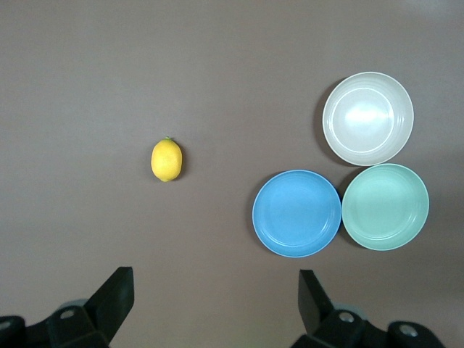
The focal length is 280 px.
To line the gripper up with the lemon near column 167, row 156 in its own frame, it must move 2.7 in up.
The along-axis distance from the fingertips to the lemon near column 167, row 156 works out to 16.1 in.
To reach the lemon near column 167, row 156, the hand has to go left.
